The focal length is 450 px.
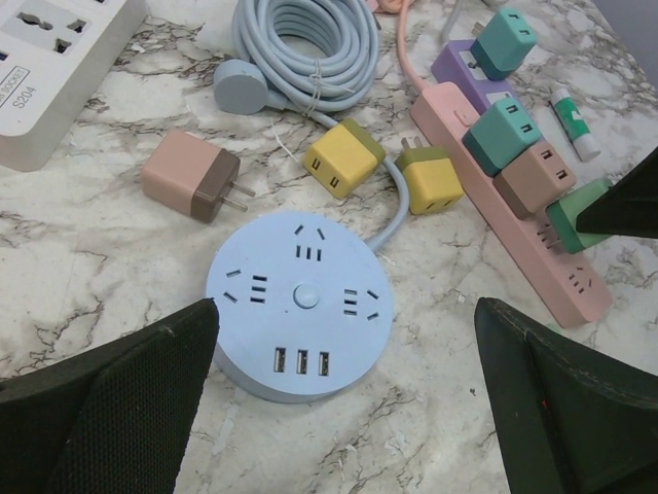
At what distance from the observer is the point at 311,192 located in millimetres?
318

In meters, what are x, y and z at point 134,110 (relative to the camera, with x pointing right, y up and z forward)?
(-0.125, 0.088, 0.300)

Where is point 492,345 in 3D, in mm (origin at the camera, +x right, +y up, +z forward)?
(48, -29, 127)

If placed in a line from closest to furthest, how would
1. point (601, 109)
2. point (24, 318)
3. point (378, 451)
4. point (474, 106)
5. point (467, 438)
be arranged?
point (24, 318) < point (378, 451) < point (467, 438) < point (474, 106) < point (601, 109)

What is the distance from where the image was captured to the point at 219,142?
311 mm

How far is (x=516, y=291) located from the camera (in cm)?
34.2

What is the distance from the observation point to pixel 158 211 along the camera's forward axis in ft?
0.91

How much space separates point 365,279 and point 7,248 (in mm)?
190

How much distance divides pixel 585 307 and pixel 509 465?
0.26 metres

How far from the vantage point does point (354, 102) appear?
346 mm

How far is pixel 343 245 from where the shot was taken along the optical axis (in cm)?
27.4

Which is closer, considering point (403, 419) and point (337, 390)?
point (337, 390)

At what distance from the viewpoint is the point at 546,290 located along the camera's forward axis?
0.34 meters

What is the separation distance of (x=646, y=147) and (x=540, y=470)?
559 mm

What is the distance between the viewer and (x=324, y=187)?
1.060 feet

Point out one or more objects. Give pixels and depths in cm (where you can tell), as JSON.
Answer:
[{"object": "white power strip", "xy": [21, 62], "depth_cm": 25.5}, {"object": "coiled blue-grey cable", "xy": [308, 41]}, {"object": "round light blue socket disc", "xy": [299, 305], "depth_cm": 24.8}]

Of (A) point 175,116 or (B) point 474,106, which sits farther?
(B) point 474,106

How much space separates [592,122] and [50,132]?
1.692 ft
